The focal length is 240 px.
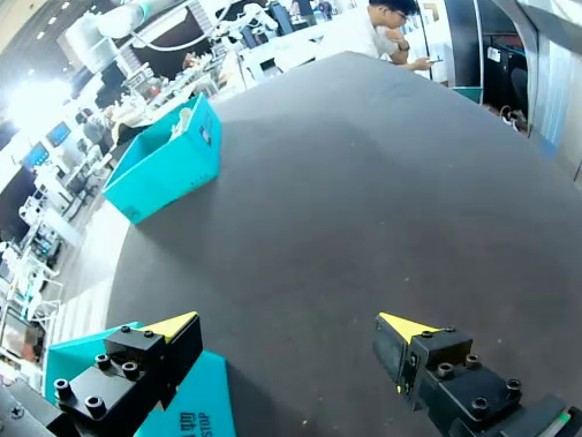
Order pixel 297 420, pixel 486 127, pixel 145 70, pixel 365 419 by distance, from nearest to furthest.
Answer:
pixel 365 419 < pixel 297 420 < pixel 486 127 < pixel 145 70

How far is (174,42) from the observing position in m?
4.351

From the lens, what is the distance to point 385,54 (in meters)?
1.061

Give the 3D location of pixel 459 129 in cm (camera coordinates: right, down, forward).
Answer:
(33.1, -17.7, 37.4)

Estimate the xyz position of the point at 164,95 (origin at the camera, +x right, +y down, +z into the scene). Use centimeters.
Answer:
(-178.6, -176.0, 280.0)

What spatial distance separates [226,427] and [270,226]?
11.83 inches

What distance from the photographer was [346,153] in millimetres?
439

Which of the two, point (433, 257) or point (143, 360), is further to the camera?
point (433, 257)

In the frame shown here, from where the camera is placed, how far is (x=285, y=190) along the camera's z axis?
1.420ft

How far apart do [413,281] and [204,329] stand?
11.26 inches

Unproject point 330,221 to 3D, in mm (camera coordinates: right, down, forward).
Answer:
(57, 5, 353)

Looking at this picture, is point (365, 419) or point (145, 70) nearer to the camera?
point (365, 419)

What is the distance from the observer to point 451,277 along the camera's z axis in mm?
234

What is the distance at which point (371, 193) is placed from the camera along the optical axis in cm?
35.7

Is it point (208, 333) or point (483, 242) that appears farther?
point (208, 333)

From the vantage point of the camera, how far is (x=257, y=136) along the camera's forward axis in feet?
2.024

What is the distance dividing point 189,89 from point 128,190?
2226 mm

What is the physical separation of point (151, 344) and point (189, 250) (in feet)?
1.312

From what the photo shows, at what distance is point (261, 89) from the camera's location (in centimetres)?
91.1

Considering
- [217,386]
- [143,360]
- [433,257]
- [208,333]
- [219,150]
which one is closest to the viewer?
[143,360]

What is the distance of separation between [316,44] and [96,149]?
5.800 m

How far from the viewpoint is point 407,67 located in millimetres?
1031

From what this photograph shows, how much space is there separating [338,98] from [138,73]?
6486 mm
